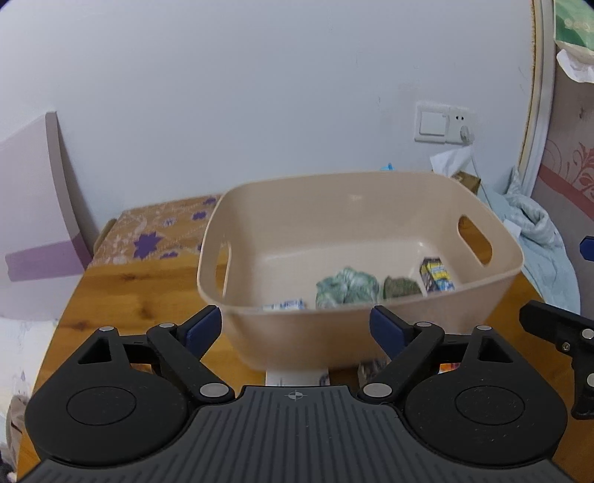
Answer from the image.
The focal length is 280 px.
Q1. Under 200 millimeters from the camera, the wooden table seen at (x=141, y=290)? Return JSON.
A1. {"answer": false}

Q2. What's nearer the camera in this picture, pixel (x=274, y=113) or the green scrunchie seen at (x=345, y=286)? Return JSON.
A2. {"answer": "green scrunchie seen at (x=345, y=286)"}

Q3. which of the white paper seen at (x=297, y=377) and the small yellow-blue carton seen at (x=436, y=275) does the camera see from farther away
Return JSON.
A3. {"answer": "small yellow-blue carton"}

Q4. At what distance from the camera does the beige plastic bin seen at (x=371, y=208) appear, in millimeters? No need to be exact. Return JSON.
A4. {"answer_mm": 359}

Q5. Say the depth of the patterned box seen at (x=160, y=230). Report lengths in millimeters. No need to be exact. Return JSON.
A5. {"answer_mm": 474}

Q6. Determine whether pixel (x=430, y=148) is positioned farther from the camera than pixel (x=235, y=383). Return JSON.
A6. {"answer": true}

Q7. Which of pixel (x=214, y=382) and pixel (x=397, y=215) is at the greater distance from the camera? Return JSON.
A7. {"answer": "pixel (x=397, y=215)"}

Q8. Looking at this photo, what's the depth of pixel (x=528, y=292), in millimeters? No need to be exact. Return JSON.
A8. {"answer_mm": 294}

